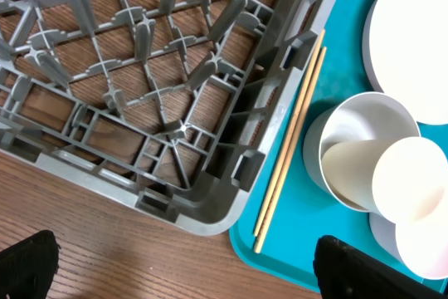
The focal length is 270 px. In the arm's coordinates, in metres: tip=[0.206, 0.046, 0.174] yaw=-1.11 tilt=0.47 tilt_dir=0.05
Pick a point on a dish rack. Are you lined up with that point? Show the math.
Dish rack: pixel (198, 203)
Spot straight below the gripper: (157, 191)
Offset right in the image ~ 0.036 m
Offset up in the image ~ -0.015 m
Image right, in the arm's axes = (cos(yaw), sin(yaw)) = (cos(-1.11), sin(-1.11)) = (0.445, -0.896)
Image up, in the arm's axes = (-sin(yaw), cos(yaw)) = (0.896, 0.445)
Move = offset right * image right + offset up * image up = 0.036 * (0.445, -0.896) + (-0.015) * (0.896, 0.445) = (0.003, -0.039) m
Goal = tip + move = (0.206, 0.046) + (0.003, -0.039) = (0.209, 0.007) m
Length of the move = sqrt(0.003**2 + (-0.039)**2) = 0.039 m
Lined up (within 0.02 m)? 0.039 >= 0.02, so no
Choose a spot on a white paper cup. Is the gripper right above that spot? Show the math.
White paper cup: pixel (387, 174)
Spot straight below the gripper: (157, 191)
Offset right in the image ~ 0.189 m
Offset up in the image ~ 0.011 m
Image right, in the arm's axes = (cos(yaw), sin(yaw)) = (cos(-1.11), sin(-1.11)) = (0.445, -0.896)
Image up, in the arm's axes = (-sin(yaw), cos(yaw)) = (0.896, 0.445)
Move = offset right * image right + offset up * image up = 0.189 * (0.445, -0.896) + 0.011 * (0.896, 0.445) = (0.094, -0.164) m
Goal = tip + move = (0.206, 0.046) + (0.094, -0.164) = (0.300, -0.118) m
Length of the move = sqrt(0.094**2 + (-0.164)**2) = 0.189 m
Lined up (within 0.02 m)? 0.189 >= 0.02, so no
